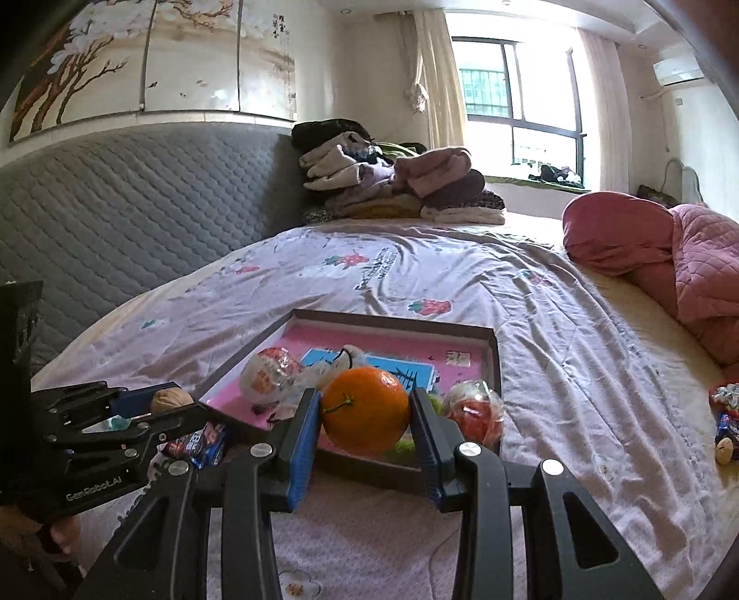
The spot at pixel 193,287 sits 642 millimeters from the camera.
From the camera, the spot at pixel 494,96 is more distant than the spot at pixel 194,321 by 1829 millimeters.
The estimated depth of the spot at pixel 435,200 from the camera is 1149 millimeters.
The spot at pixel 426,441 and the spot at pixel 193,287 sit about 744 millimeters from each other.
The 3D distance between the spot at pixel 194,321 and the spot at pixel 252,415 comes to 314 millimeters.
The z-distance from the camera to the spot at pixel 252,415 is 276 millimeters.
